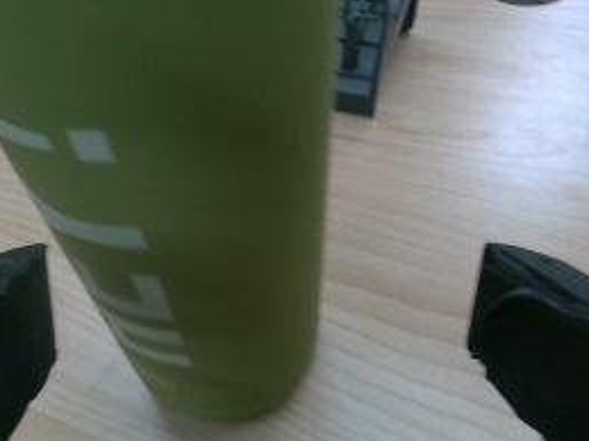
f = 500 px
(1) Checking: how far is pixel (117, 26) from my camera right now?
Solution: About 6.1 cm.
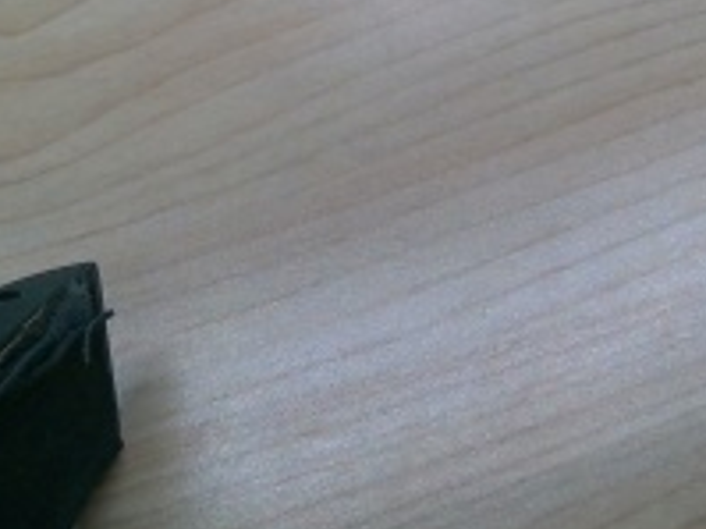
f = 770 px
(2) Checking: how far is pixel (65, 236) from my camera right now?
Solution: About 11.4 cm.
